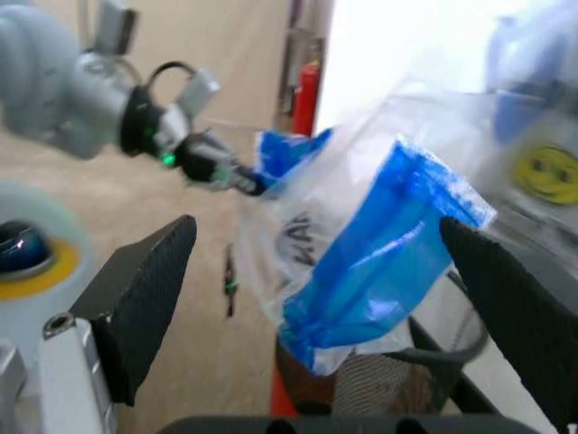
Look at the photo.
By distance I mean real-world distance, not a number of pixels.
Input: What is the Euclidean distance between pixel (x=136, y=132) and pixel (x=208, y=208)?
Output: 73.0 centimeters
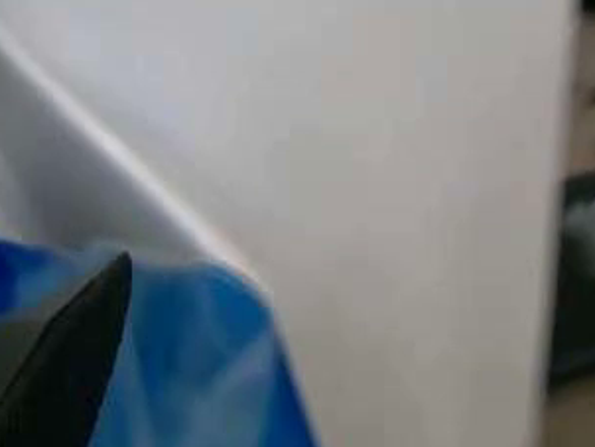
Input: What is the Euclidean distance between pixel (x=328, y=195) and pixel (x=381, y=209)?
Output: 4.8 centimeters
